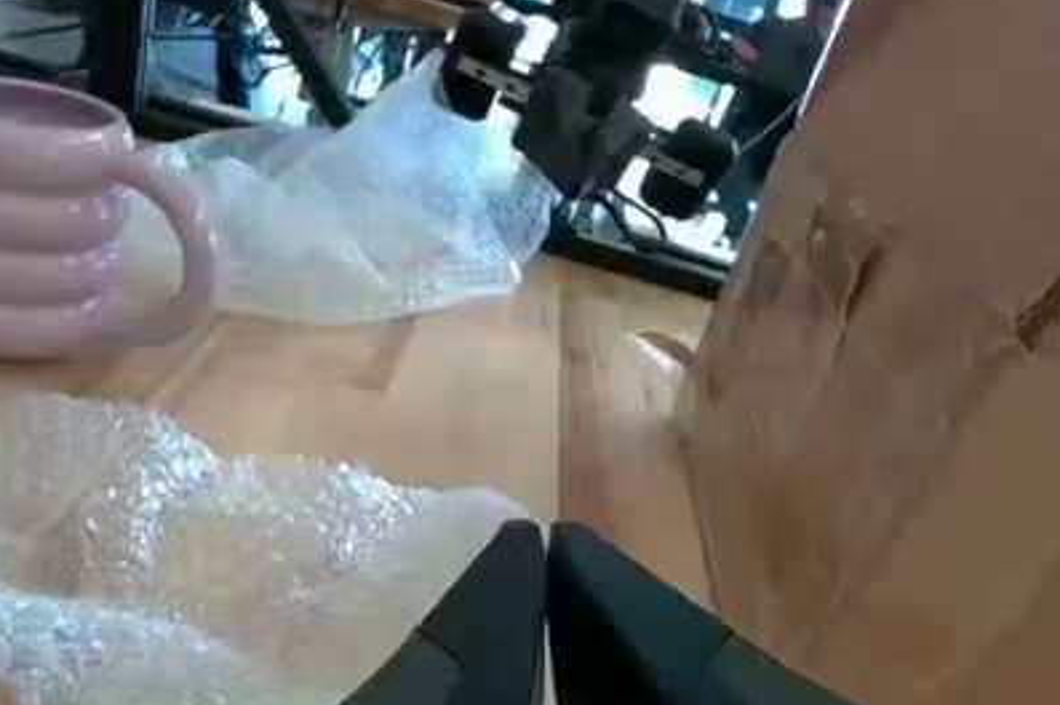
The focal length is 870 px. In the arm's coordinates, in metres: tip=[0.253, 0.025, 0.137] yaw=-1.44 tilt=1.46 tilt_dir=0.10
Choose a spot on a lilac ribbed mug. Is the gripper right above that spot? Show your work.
Lilac ribbed mug: pixel (33, 217)
Where the gripper would land: below the image
Offset right in the image: about -0.182 m
Offset up in the image: about 0.256 m
Image right, in the arm's axes = (cos(yaw), sin(yaw)) = (cos(-1.44), sin(-1.44)) = (0.130, -0.991)
Image up, in the arm's axes = (-sin(yaw), cos(yaw)) = (0.991, 0.130)
Move = offset right * image right + offset up * image up = -0.182 * (0.130, -0.991) + 0.256 * (0.991, 0.130) = (0.230, 0.214) m
Target = tip + move = (0.253, 0.025) + (0.230, 0.214) = (0.483, 0.239) m
Length of the move = sqrt(0.230^2 + 0.214^2) = 0.314 m
Lined up (within 0.02 m)? 0.314 >= 0.02, so no
